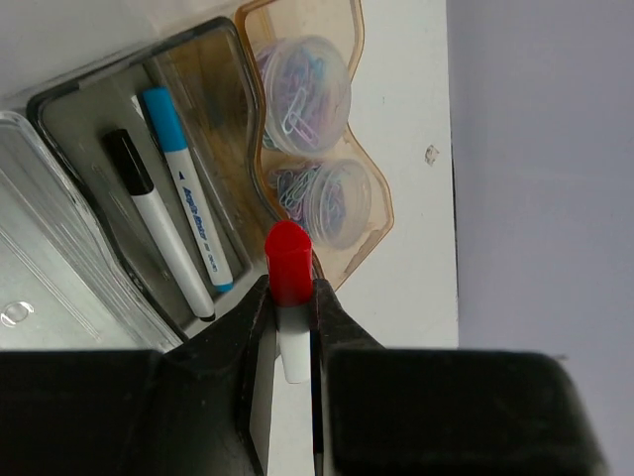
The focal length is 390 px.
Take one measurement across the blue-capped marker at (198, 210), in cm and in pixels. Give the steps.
True size ≈ 12.3 cm
Endpoints: (153, 89), (228, 290)
Size in the image = √((228 - 153)² + (290 - 89)²) = 215 px
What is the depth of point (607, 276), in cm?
49.0
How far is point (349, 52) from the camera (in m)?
0.206
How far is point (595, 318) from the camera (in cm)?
54.0
